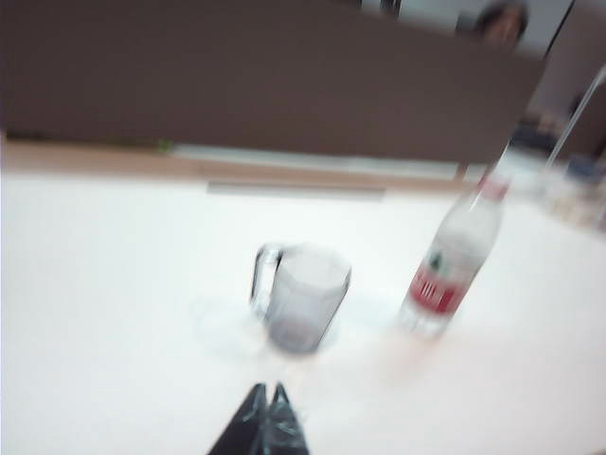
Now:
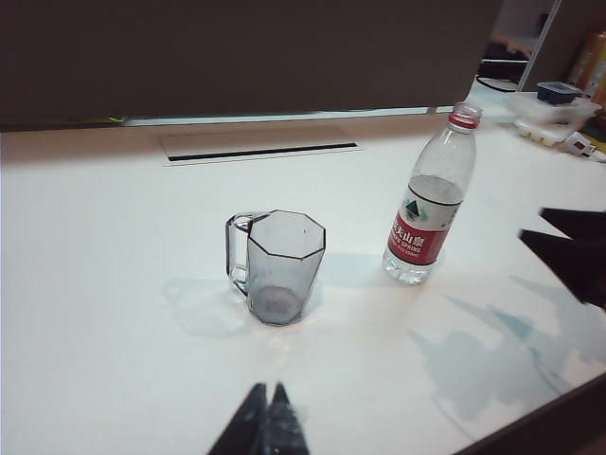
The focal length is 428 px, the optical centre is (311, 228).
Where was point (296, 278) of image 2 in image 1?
[318, 309]
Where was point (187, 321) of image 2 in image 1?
[210, 338]
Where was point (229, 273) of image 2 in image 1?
[253, 299]
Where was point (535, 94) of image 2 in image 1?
[565, 168]
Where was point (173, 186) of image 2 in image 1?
[211, 211]
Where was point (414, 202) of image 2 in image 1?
[439, 253]
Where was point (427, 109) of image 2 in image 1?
[455, 175]
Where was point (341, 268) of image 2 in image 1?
[360, 309]
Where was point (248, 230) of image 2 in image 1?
[278, 259]
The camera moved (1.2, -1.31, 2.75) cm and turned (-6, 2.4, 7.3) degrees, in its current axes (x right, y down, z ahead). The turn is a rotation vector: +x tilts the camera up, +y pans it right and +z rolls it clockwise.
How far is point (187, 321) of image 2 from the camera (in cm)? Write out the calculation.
Match in image 1: (210, 338)
Lens distortion: small
Without the rotation = (210, 338) rotated by (6, -2.4, -7.3) degrees = (205, 305)
Shift in x = 205 - 187 = 18 px
Pixels from centre = 205 - 311 = -106 px
Depth = (focal length * move right - pixels from centre * move ahead) / shift = (428 * 1.2 - (-106) * 2.75) / 18 = (513.6 - (-291.5)) / 18 = 805.1 / 18 = 44.7 cm
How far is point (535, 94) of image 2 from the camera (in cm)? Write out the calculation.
Match in image 1: (565, 168)
Lens distortion: small
Without the rotation = (565, 168) rotated by (6, -2.4, -7.3) degrees = (535, 93)
Shift in y = 93 - 94 = -1 px, too small to triangulate
Depth ~ 112.1 cm
